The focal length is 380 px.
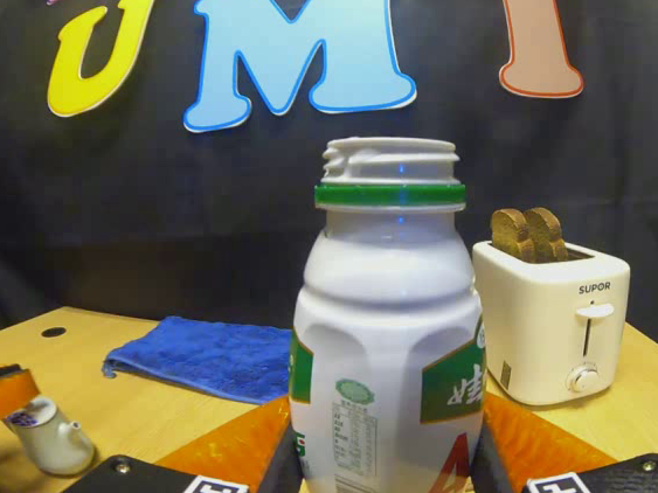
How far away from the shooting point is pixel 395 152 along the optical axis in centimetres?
8.3

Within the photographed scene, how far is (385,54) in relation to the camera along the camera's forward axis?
1.545ft

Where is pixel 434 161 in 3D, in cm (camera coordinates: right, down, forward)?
(2.5, -2.3, 8.3)

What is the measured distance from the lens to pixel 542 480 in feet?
0.20

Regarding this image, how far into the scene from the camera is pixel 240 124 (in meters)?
0.52

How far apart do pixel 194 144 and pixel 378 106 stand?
11.64 inches

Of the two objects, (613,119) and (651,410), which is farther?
(613,119)

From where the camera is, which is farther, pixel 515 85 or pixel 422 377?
pixel 515 85

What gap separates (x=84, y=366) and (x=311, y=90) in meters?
0.56

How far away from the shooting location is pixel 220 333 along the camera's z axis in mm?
491

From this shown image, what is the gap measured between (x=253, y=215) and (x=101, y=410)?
380mm

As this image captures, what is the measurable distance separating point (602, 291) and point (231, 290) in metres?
0.51

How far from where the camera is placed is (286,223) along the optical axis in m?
0.55

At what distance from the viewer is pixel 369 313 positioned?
0.266ft

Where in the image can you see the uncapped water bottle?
[387,363]

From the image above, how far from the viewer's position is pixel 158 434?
29.4 cm

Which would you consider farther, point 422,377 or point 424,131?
point 424,131

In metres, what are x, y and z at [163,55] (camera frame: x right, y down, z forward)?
(-0.311, -0.375, 0.536)
